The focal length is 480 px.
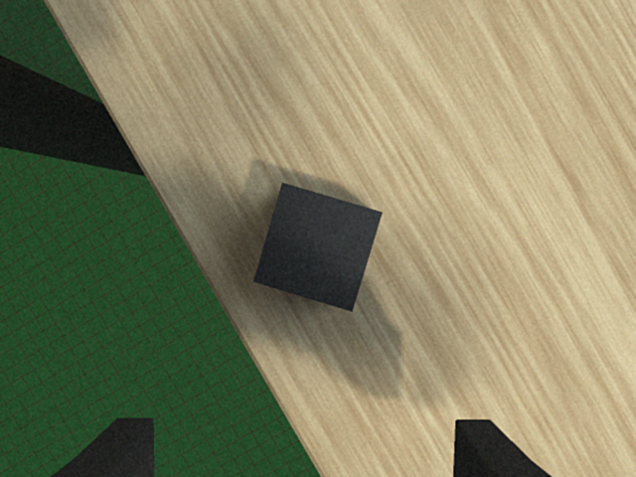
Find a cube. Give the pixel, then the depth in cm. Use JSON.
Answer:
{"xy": [317, 246], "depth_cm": 14.7}

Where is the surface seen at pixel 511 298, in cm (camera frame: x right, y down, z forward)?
(7.1, 2.2, 17.6)

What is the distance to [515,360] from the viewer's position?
17.7 centimetres

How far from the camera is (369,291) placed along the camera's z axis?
0.179 meters

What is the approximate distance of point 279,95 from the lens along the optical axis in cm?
17.7

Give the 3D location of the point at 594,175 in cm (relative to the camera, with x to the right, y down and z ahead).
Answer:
(9.9, -2.3, 17.3)

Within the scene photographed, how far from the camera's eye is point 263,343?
0.596 feet

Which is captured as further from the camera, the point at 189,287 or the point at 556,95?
the point at 189,287

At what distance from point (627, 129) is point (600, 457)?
120 millimetres

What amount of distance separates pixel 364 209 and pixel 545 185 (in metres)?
0.074

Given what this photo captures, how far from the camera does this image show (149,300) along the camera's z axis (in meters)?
1.041

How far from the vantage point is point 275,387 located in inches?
7.17

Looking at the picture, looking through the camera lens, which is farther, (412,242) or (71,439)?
(71,439)

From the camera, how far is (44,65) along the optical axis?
3.375 ft

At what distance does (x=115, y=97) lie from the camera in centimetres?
18.0

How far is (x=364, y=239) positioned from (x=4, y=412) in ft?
4.025

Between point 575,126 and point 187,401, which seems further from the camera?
point 187,401

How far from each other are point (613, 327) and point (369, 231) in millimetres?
102
